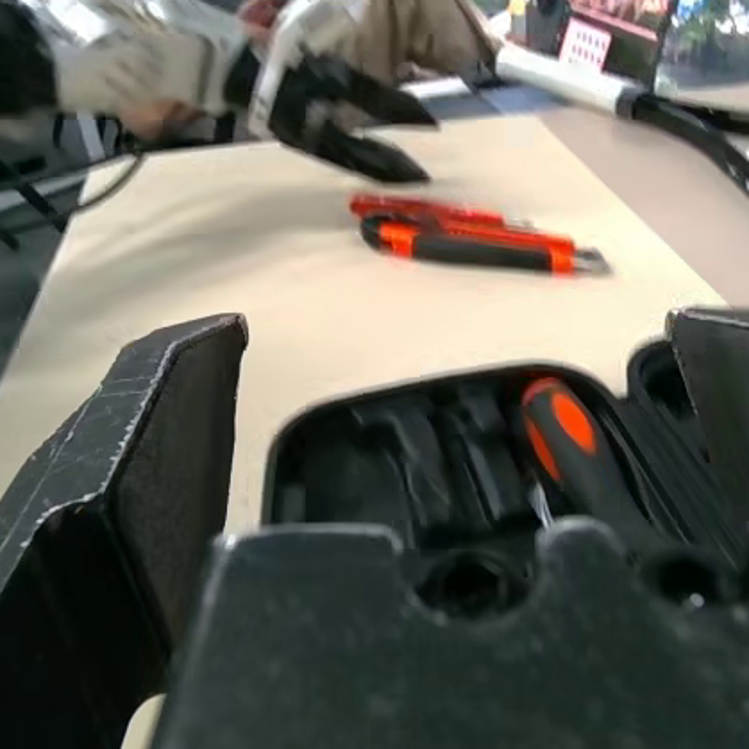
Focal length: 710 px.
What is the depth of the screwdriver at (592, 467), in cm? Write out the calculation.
Real size ≈ 2.4 cm
Opposite edges: (562, 488), (616, 453)
Size in the image = √((616 − 562)² + (488 − 453)²) = 64 px
Distance from the camera = focal length × real size / size in the image = 710 × 2.4 / 64 = 26.6 cm
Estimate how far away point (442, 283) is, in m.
0.412
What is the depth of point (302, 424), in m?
0.274
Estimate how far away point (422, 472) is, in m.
0.263
